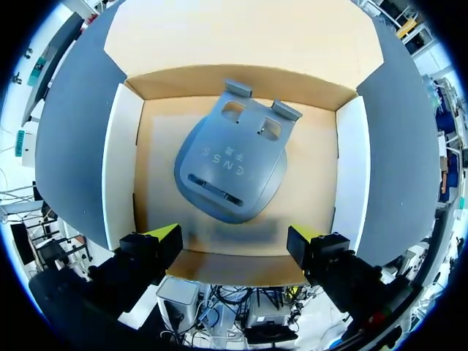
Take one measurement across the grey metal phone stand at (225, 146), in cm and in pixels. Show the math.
Actual size ≈ 7.7 cm
Edge pixels: (193, 128), (281, 179)
Size in pixels = √((281 − 193)² + (179 − 128)²) = 102 px
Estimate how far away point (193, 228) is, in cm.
12.2
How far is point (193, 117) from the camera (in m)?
0.119
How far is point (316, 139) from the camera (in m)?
0.117
